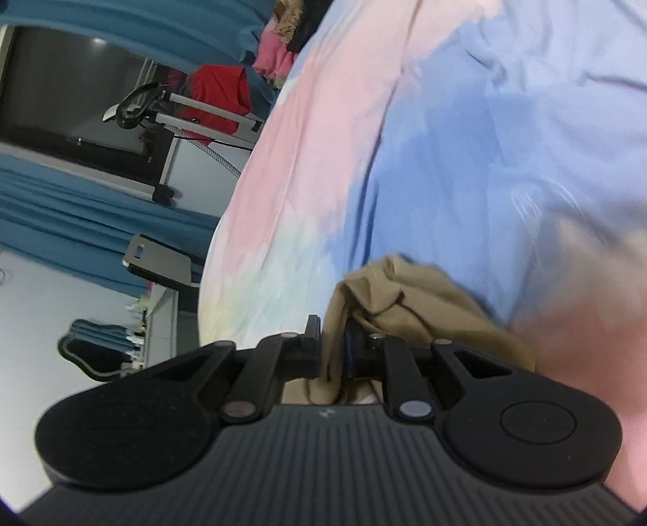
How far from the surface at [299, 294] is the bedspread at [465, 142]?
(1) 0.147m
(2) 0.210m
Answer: (2) 0.210m
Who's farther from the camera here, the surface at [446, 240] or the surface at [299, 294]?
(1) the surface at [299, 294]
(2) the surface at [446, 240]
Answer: (1) the surface at [299, 294]
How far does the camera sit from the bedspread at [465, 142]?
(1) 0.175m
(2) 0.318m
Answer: (1) 0.175m
